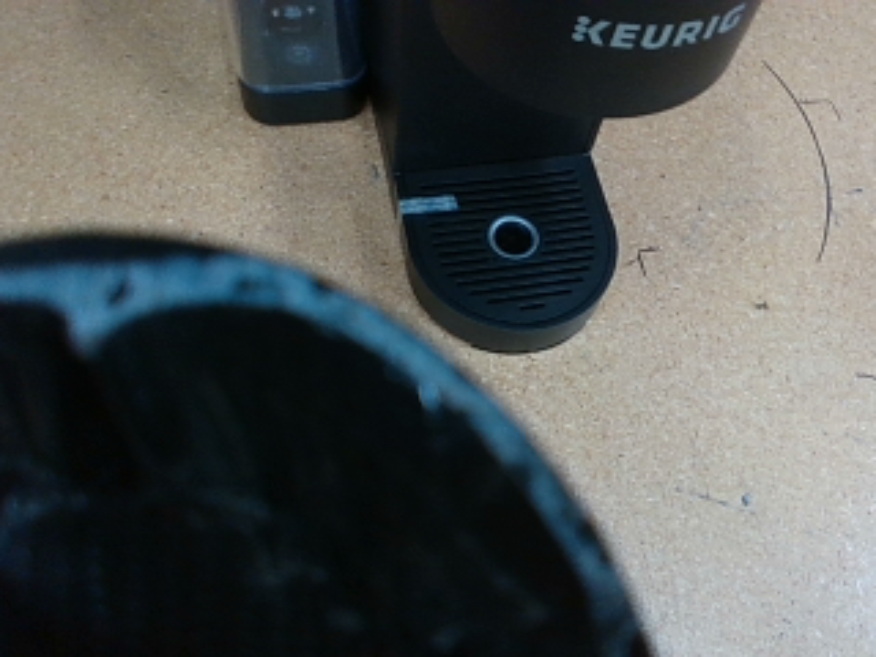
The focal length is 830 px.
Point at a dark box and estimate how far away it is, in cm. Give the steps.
Pixel: (297, 56)
Opposite edges: (239, 61), (365, 61)
Apparent size = 365 - 239 = 126 px
Real size: about 7.2 cm
Distance from the camera = focal length * real size / apparent size = 830 * 7.2 / 126 = 47.4 cm
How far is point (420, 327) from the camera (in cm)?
47.0
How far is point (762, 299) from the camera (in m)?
0.500
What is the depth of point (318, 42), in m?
0.479
